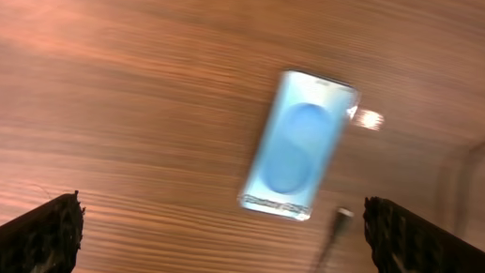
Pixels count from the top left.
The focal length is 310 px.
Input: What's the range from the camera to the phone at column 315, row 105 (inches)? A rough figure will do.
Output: ~12 inches
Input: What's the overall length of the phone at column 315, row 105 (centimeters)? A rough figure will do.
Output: ~15 centimeters
